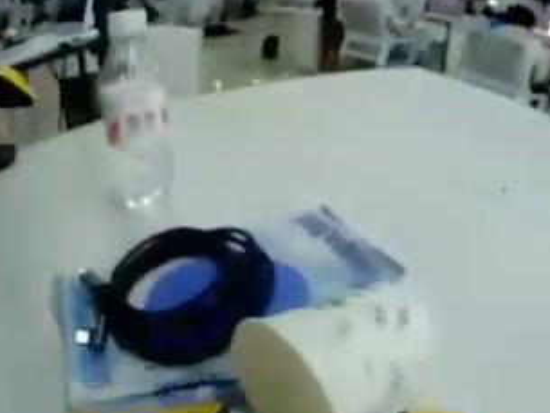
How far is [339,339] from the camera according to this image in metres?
0.143

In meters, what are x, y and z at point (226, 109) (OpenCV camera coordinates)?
(-0.079, -0.157, 0.601)

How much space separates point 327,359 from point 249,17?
5498 millimetres

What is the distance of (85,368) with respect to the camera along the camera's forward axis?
176 mm

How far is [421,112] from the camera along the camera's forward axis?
633mm

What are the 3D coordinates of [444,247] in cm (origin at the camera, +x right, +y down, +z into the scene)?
(14.1, 3.3, 29.7)

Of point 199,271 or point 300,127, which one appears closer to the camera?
point 199,271

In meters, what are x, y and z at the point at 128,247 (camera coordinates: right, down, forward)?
(-0.119, 0.031, 0.295)

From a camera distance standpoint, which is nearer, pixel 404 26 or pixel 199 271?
pixel 199 271

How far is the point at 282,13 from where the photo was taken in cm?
451.1

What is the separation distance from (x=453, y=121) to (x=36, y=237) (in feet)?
2.065

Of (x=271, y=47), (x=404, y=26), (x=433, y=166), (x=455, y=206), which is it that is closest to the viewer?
(x=455, y=206)

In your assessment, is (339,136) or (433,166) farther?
(339,136)

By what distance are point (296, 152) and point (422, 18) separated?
3.517 meters

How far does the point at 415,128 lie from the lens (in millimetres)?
550

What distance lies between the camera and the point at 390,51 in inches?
108.29

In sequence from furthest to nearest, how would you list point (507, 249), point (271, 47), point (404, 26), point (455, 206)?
point (271, 47), point (404, 26), point (455, 206), point (507, 249)

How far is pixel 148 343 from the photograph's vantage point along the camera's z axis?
0.196 m

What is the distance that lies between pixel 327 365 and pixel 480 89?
1.014m

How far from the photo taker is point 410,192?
377 millimetres

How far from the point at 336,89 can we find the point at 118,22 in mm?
535

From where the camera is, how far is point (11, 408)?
162 mm

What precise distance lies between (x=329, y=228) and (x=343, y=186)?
10.6 centimetres
